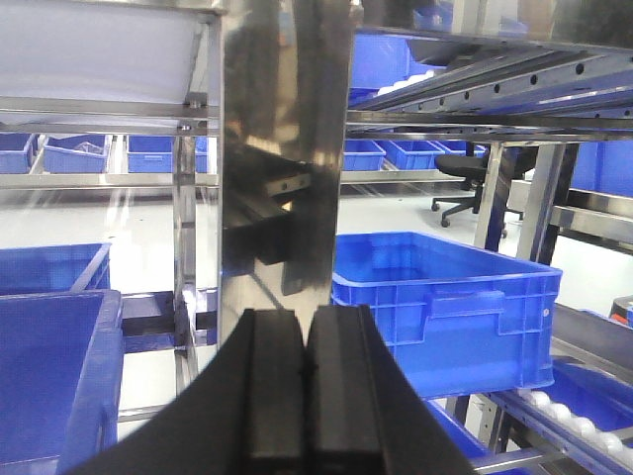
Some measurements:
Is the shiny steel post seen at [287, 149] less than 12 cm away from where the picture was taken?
Nope.
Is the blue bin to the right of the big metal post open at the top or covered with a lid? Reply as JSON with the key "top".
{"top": "open"}
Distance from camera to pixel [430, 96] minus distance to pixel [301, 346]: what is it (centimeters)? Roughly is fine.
40 cm more distance.
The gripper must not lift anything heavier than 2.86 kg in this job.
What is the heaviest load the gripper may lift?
The gripper may lift at most 2.86 kg.
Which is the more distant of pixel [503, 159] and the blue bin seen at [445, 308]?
That's pixel [503, 159].
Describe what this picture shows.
Black gripper fingers point toward a wide shiny metal post, with open blue plastic bins on metal racks around it and an office chair in the background.
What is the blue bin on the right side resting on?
a rack with rollers
